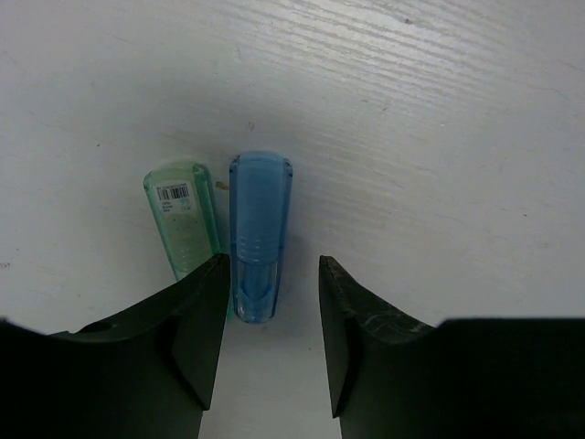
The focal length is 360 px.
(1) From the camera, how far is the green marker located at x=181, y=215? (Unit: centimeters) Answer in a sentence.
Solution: Relative to the camera, the green marker located at x=181, y=215 sits at a depth of 15.7 centimeters.
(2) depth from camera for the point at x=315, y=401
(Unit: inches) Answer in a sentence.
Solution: The depth of the point at x=315, y=401 is 8.3 inches.
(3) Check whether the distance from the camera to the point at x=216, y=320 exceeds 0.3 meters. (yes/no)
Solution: no
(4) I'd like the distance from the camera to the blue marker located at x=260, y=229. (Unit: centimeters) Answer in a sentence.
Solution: Seen from the camera, the blue marker located at x=260, y=229 lies at a depth of 15.6 centimeters.
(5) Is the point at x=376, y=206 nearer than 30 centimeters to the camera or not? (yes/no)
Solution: yes
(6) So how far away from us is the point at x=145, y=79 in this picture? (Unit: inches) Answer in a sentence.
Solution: From where the picture was taken, the point at x=145, y=79 is about 5.8 inches away.
